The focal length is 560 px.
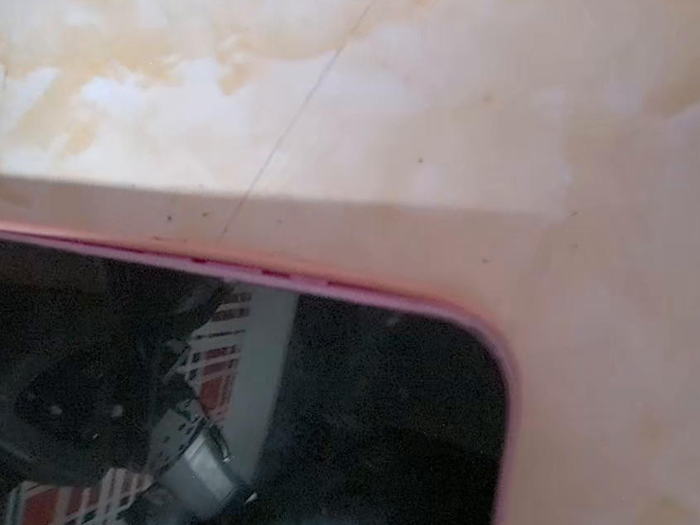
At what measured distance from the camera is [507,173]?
92 mm

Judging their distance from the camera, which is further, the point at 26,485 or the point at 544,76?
the point at 26,485

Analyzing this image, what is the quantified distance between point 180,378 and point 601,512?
7.4 cm

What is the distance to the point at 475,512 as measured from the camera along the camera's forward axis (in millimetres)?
87

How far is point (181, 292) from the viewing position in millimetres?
100

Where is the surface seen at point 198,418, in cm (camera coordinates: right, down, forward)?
(-2.8, 2.8, 10.0)

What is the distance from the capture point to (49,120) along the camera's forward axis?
0.118 meters

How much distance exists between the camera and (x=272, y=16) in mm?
102

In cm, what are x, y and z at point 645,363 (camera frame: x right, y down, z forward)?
(4.4, 1.5, 8.7)

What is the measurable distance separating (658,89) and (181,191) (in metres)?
0.081

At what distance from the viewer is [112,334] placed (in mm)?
105

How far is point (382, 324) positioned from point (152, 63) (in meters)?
0.067

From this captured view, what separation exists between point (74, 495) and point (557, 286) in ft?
0.333

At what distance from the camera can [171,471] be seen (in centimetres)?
10.3

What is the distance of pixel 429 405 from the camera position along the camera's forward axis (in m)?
0.088

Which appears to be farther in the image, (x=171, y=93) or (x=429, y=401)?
(x=171, y=93)

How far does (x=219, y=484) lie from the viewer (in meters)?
0.100

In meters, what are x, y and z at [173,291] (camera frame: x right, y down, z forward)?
(-0.033, 0.005, 0.101)

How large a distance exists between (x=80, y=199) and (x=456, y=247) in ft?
0.261

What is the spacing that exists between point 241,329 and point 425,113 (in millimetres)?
46
